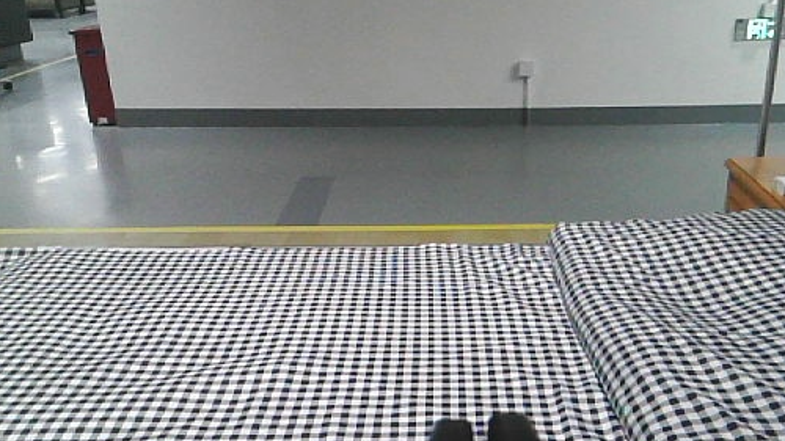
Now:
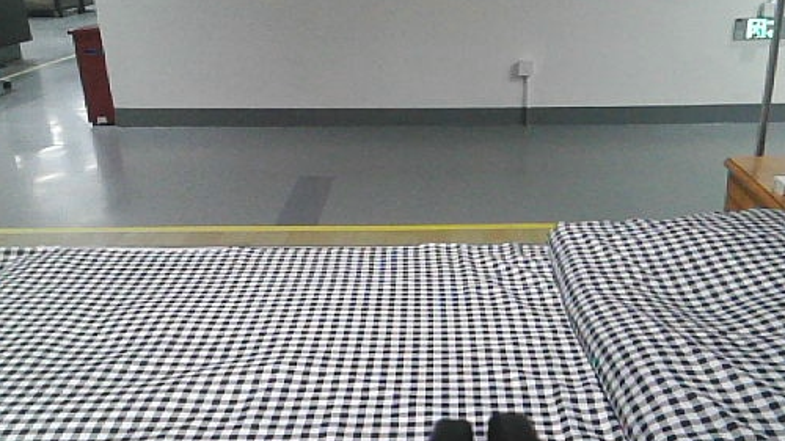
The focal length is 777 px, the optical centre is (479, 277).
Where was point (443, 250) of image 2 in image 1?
[444, 250]
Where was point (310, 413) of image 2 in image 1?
[310, 413]
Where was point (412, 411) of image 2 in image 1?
[412, 412]
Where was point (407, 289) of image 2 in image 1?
[408, 289]
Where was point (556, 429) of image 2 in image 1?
[556, 429]
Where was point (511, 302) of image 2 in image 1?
[511, 302]
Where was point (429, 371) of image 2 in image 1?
[430, 371]
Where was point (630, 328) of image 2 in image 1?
[630, 328]
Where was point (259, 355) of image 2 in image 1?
[260, 355]
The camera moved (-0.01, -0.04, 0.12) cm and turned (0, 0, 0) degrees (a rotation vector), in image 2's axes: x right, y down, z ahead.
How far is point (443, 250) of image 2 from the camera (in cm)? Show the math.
Match in image 1: (444, 250)
Lens distortion: small
With the camera's turn undone = (444, 250) rotated by (0, 0, 0) degrees = (444, 250)
Disparity in x = 444 - 443 = 1 px, too small to triangulate
Depth ~ 146.2 cm
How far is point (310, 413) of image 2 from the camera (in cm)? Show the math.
Match in image 1: (310, 413)
Lens distortion: small
With the camera's turn undone = (310, 413) rotated by (0, 0, 0) degrees = (310, 413)
Disparity in x = 310 - 310 = 0 px, too small to triangulate
Depth ~ 94.3 cm
